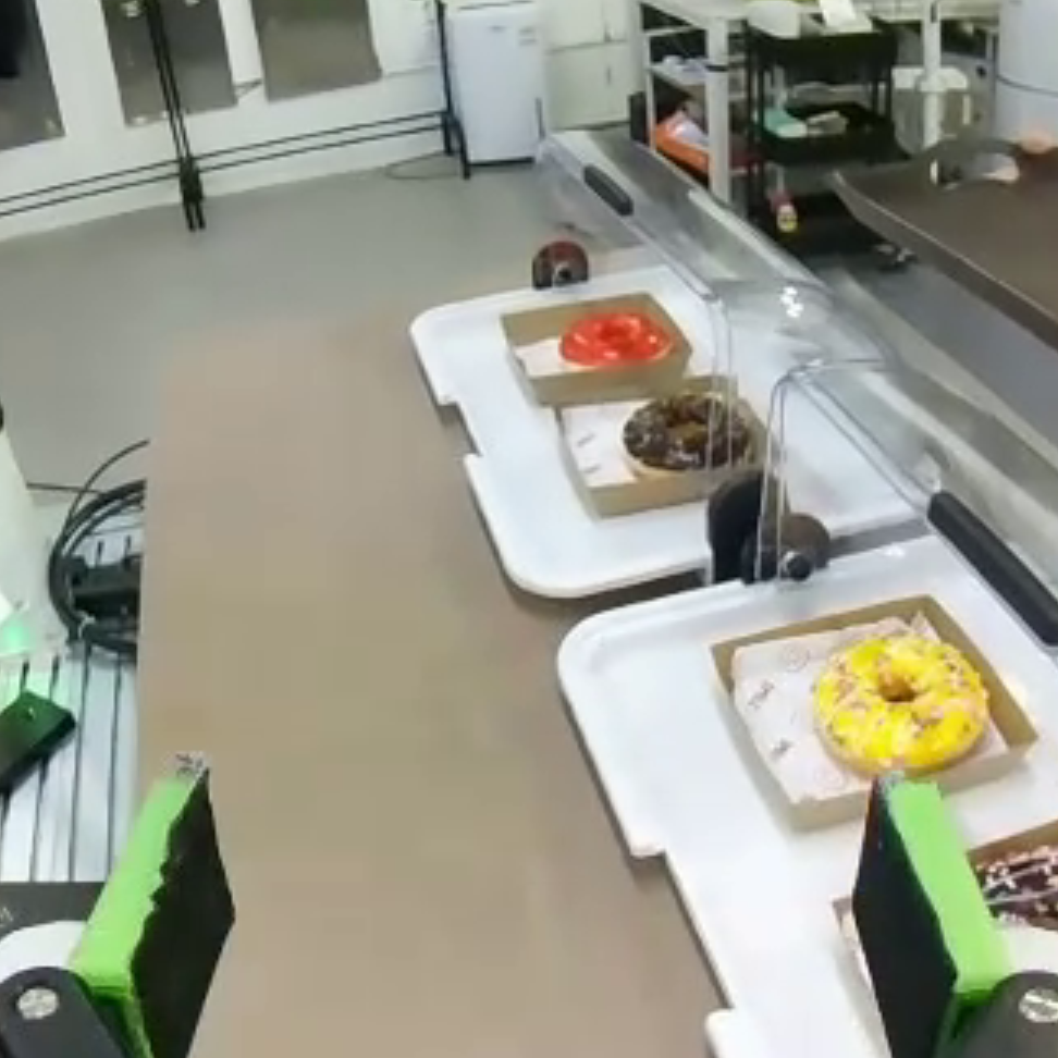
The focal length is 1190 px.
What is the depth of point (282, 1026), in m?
0.48
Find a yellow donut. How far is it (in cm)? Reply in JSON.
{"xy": [899, 700], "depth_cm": 57.5}
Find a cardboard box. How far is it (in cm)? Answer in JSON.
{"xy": [573, 386], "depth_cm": 90.6}
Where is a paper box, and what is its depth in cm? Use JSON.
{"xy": [811, 782], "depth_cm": 54.8}
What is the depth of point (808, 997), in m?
0.44
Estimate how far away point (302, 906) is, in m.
0.54
